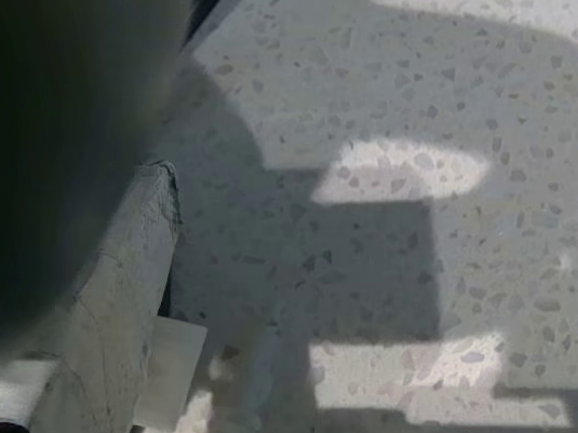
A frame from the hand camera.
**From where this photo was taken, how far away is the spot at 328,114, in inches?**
7.4 inches

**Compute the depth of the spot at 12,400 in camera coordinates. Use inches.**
3.2 inches

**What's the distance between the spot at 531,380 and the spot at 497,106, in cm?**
7.2 centimetres

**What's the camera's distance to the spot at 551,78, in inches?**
7.0 inches

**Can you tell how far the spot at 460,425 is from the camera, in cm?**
14.7 centimetres

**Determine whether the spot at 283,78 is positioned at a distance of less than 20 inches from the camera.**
Yes

